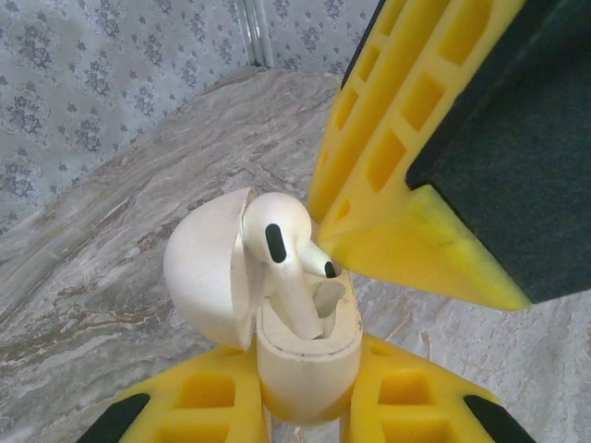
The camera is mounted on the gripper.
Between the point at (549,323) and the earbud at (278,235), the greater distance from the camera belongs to the point at (549,323).
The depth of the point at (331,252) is seventy-eight millimetres.
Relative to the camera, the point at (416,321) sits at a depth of two hundred ninety-eight millimetres.
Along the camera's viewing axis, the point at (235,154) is five hundred eighteen millimetres out.
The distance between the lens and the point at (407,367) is seventy millimetres.
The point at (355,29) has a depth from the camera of six hundred ninety-one millimetres.
